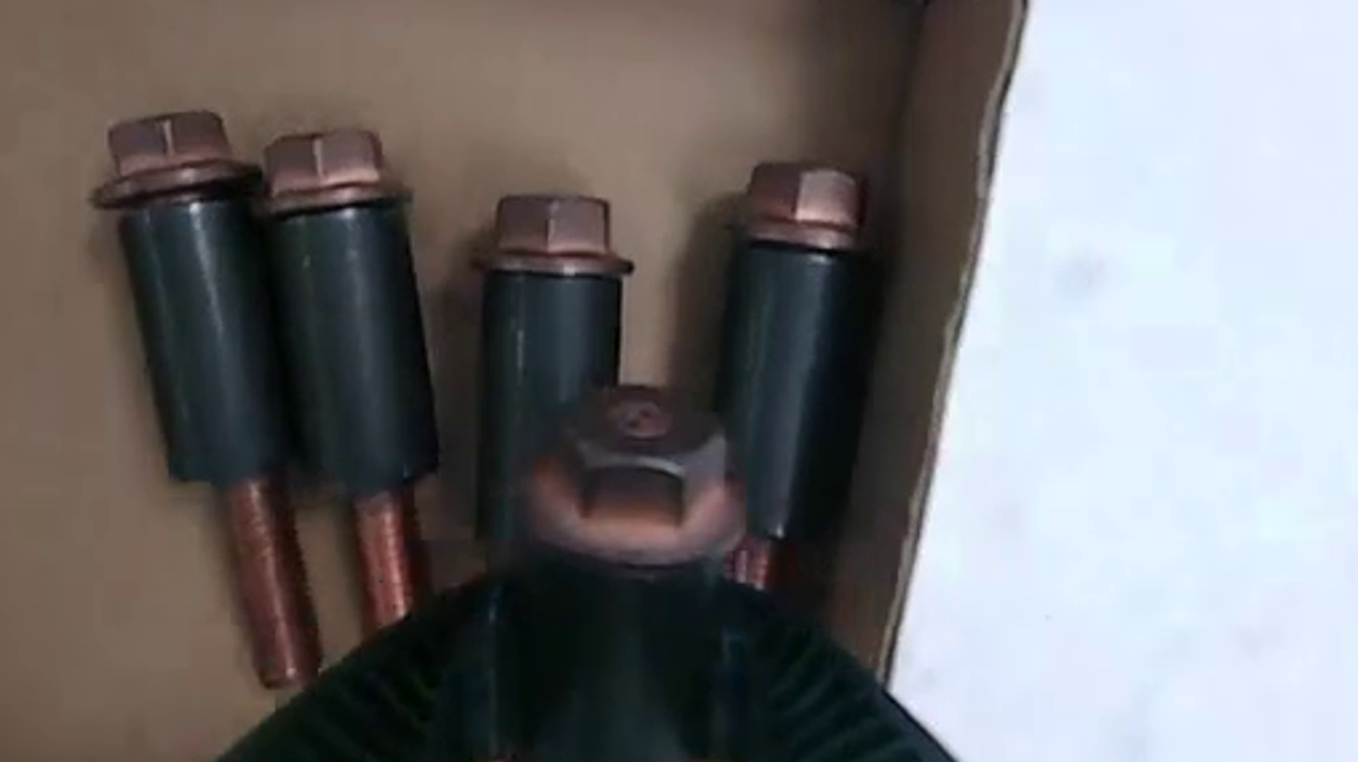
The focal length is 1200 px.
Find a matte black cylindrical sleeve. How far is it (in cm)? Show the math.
Pixel: (193, 252)
Edges: (183, 204), (239, 479)
Span in pixels = √((239 − 183)² + (479 − 204)²) = 281 px
True span ≈ 3.5 cm
Depth = focal length × true span ÷ span in pixels = 1200 × 3.5 ÷ 281 = 14.9 cm
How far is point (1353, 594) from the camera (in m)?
0.17
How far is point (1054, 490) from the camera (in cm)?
16.6
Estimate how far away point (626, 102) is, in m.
0.16
